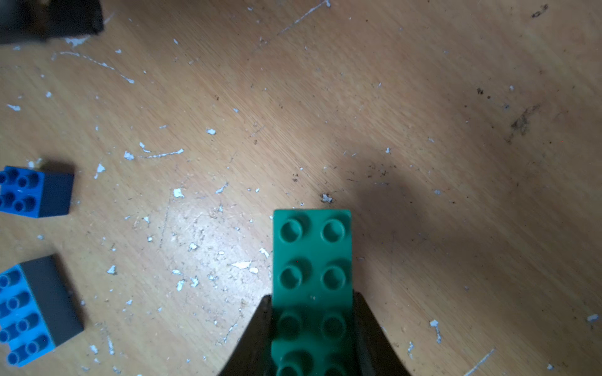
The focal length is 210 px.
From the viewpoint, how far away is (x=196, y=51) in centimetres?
16.6

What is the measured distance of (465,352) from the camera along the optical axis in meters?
0.153

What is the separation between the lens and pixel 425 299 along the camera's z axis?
0.508 ft

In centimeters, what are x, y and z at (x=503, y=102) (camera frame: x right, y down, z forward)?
(14.6, -5.7, 15.4)

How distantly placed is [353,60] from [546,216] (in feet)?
0.575

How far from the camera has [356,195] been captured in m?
0.158

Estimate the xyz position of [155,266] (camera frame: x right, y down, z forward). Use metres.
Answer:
(-0.118, 0.059, 0.167)

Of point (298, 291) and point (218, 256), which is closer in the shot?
point (298, 291)

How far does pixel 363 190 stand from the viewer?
0.519 feet

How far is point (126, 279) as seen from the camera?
0.168m

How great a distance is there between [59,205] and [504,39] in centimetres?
35.8

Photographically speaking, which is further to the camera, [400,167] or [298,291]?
[400,167]

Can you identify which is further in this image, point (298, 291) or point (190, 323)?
point (190, 323)

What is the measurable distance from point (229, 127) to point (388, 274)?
0.159 meters

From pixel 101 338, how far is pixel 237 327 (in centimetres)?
11.2

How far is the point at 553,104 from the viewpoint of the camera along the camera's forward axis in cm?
15.2

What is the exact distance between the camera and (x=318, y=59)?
0.528 ft

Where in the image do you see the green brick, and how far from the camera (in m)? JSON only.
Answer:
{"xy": [312, 257], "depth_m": 0.082}
